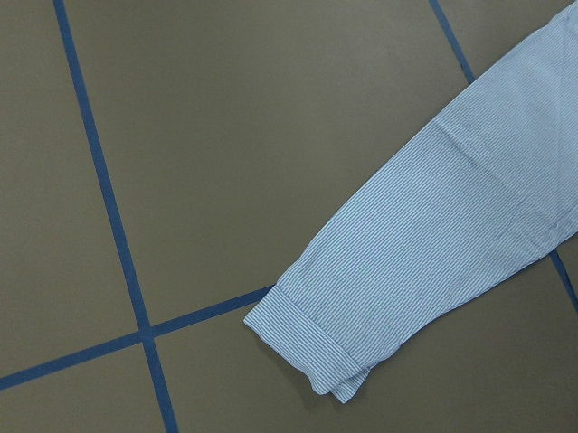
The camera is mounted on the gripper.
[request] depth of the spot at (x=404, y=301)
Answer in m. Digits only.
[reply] 0.390
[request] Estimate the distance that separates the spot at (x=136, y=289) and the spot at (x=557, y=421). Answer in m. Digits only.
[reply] 0.402
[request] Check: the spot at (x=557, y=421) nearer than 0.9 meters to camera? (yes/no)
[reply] Yes.
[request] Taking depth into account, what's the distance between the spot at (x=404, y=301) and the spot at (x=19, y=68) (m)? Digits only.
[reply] 0.436
